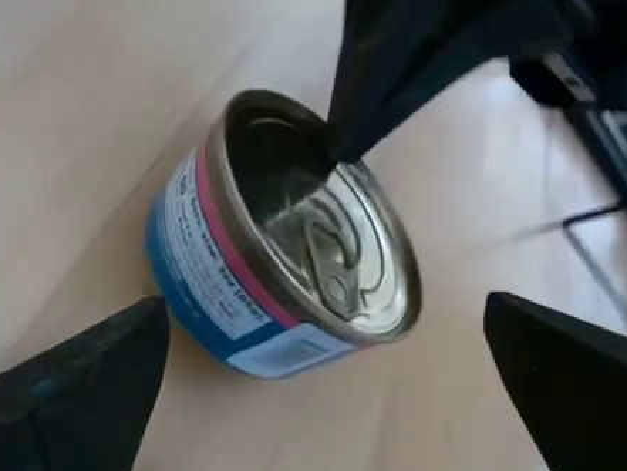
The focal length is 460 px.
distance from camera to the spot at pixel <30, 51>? approximately 14.8 cm
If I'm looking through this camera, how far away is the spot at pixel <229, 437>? approximately 15.6 cm
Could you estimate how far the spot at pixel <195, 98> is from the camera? approximately 19.2 cm
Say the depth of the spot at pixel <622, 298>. approximately 51.7 cm
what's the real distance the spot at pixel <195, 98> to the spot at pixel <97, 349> approximately 14.0 cm
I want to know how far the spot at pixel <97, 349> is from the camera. approximately 7.5 cm
